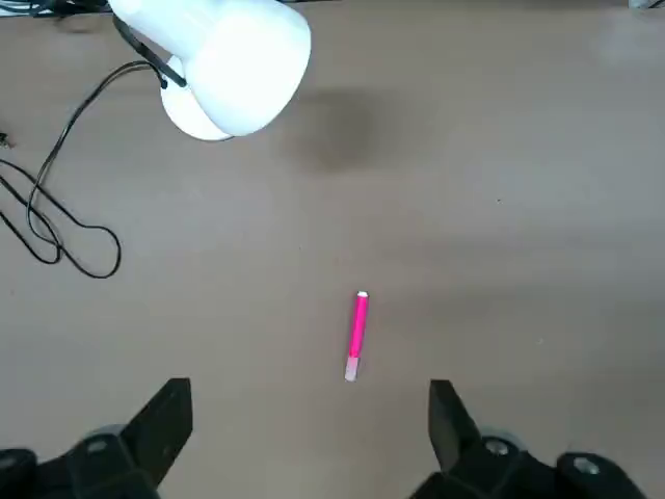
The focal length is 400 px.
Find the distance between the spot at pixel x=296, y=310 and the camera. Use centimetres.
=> 59.7
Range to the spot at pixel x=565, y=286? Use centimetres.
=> 60.1
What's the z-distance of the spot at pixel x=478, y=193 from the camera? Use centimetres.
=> 58.9
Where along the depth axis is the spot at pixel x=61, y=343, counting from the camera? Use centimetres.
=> 59.7
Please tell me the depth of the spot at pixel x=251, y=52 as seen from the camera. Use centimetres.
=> 28.9
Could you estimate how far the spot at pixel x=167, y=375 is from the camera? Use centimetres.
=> 60.2
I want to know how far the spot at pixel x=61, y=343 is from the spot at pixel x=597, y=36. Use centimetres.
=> 90.5
